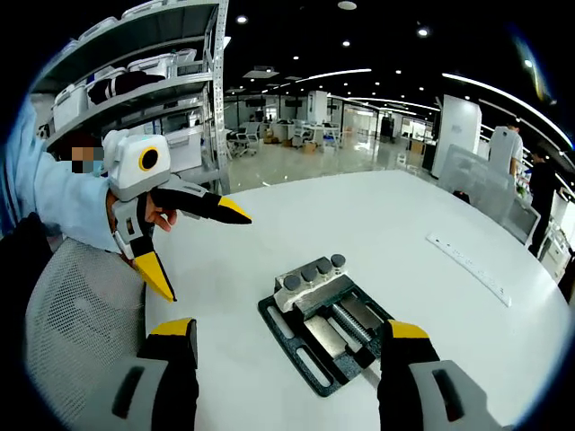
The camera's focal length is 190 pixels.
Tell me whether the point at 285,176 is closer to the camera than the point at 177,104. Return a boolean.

False

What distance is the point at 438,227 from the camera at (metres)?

About 0.42 m.

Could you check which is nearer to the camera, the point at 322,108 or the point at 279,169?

The point at 279,169.

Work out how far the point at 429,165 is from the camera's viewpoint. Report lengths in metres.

Approximately 3.85 m.

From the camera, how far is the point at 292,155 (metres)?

About 4.15 m.

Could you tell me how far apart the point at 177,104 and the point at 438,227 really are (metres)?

That's roughly 2.30 m.

